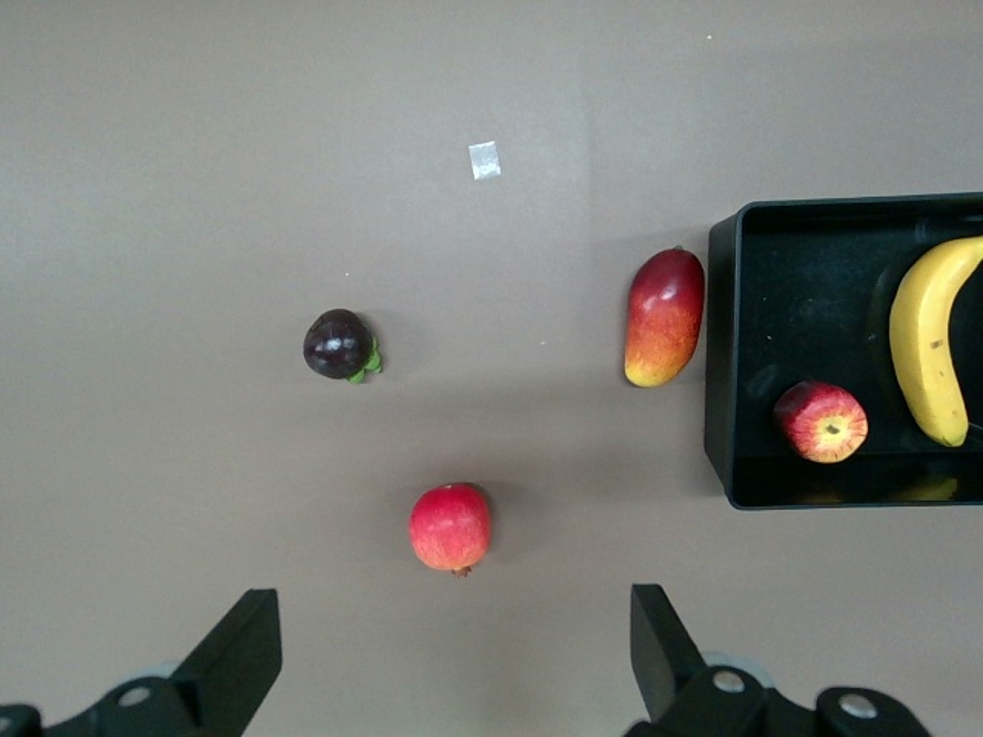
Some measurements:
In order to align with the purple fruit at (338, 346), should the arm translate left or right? Left
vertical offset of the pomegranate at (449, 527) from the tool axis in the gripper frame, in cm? 10.4 cm down
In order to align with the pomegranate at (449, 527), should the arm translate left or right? Left
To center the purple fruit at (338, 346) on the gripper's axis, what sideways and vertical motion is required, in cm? 12.6 cm to the left / 5.6 cm up
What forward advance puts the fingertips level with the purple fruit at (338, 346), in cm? 35.5 cm
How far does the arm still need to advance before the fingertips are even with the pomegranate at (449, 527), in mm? 354 mm
